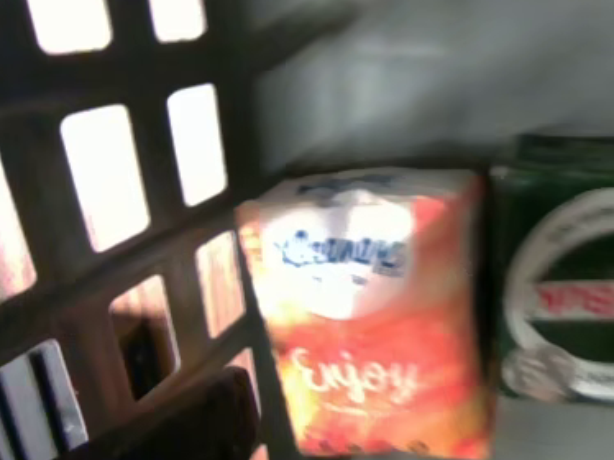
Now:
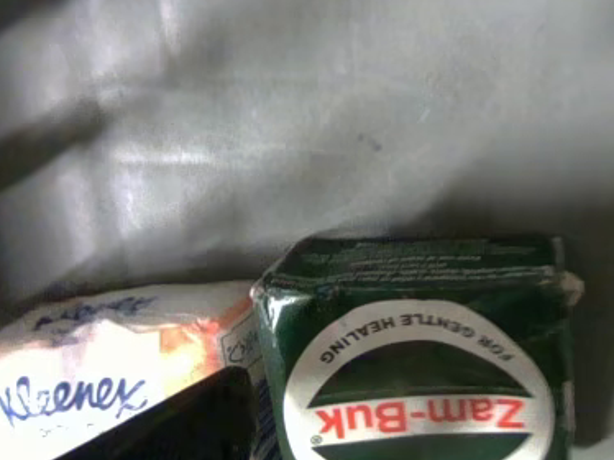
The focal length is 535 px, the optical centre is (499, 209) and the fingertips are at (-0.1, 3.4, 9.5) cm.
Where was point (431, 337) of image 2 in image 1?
out of view
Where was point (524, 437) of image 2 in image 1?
out of view
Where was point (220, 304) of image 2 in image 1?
[460, 184]
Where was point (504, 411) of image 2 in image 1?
out of view
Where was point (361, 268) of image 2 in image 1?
[592, 159]
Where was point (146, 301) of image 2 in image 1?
[393, 177]
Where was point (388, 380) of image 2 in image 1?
[608, 264]
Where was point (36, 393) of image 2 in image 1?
[309, 245]
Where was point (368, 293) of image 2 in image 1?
[602, 179]
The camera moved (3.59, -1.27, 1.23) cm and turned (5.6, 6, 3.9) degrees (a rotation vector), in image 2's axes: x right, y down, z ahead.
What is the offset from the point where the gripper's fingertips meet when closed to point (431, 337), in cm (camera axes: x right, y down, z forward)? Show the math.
Same point in image 1: out of view, so can't triangulate
Depth by eye ≈ 10.4 cm
Right of the camera = (x - centre x) * depth / focal length = (431 - 499) * 10.4 / 535 = -1.3 cm
Down from the camera = (y - centre y) * depth / focal length = (337 - 209) * 10.4 / 535 = 2.5 cm
From the fingertips = (right, down, depth) - fingertips = (-1.3, 2.5, 10.4) - (-0.1, 3.4, 9.5) = (-1.2, -0.9, 0.9) cm
Would closing now pinch that exact spot? maybe
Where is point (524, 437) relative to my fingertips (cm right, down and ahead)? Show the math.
Same point in image 1: out of view, so can't triangulate
Depth by eye ≈ 11.0 cm
Right of the camera = (x - centre x) * depth / focal length = (524 - 499) * 11.0 / 535 = 0.5 cm
Down from the camera = (y - centre y) * depth / focal length = (437 - 209) * 11.0 / 535 = 4.7 cm
From the fingertips = (right, down, depth) - fingertips = (0.5, 4.7, 11.0) - (-0.1, 3.4, 9.5) = (0.6, 1.3, 1.5) cm
Would closing now pinch that exact spot? no
